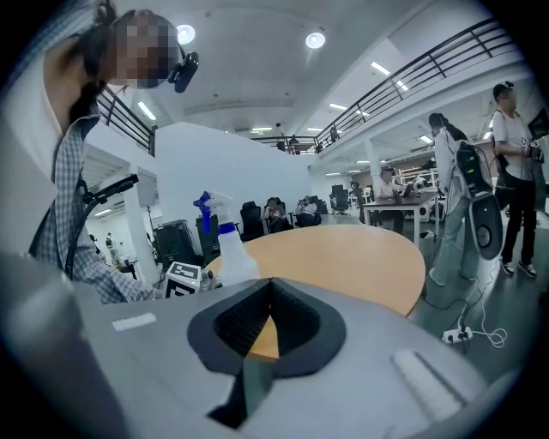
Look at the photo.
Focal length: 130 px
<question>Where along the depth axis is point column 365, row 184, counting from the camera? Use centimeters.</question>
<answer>about 499.8 cm</answer>
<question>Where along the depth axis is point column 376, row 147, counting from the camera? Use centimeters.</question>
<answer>about 267.1 cm</answer>
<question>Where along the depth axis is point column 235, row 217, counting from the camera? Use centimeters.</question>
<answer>about 248.2 cm</answer>
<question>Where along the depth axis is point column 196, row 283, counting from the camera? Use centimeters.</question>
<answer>about 19.3 cm</answer>
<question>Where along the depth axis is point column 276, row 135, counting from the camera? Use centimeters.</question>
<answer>about 389.3 cm</answer>
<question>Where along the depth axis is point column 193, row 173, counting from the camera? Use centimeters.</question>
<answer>about 224.7 cm</answer>
